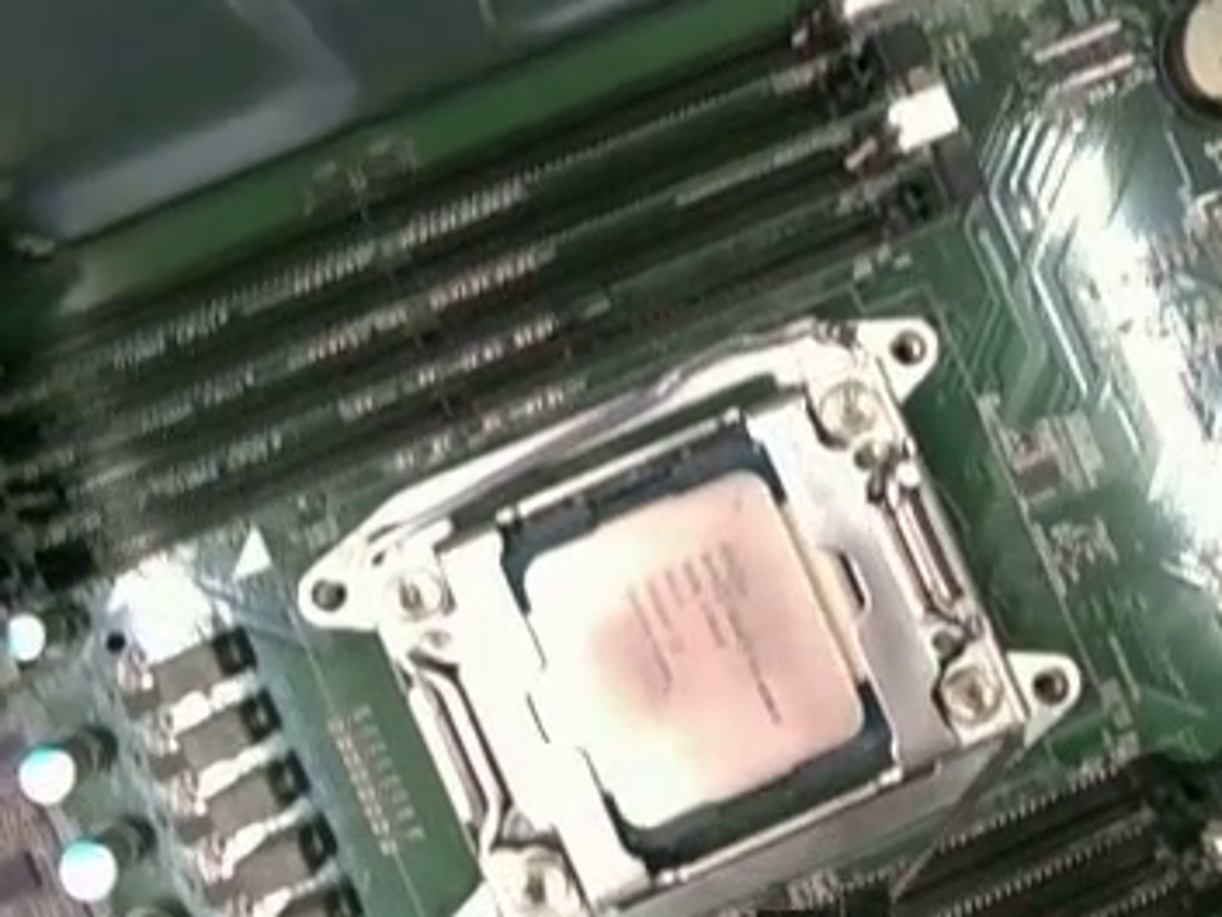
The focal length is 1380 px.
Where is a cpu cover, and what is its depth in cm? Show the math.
Location: (449, 515)
Edge pixels: (432, 761), (957, 539)
Size in the image = sqrt((957 - 432)^2 + (761 - 539)^2) = 570 px
Real size: about 8.4 cm
Depth = focal length * real size / size in the image = 1380 * 8.4 / 570 = 20.3 cm
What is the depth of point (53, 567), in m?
0.20
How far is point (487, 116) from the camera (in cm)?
20.7
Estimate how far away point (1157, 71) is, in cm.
21.5
